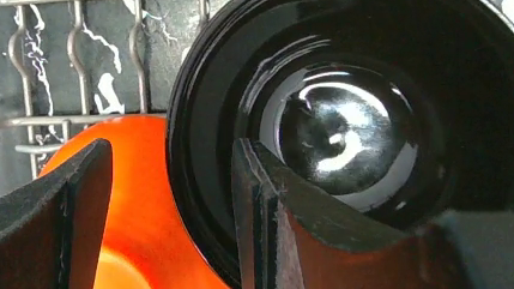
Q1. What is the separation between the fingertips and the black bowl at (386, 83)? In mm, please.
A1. 79mm.

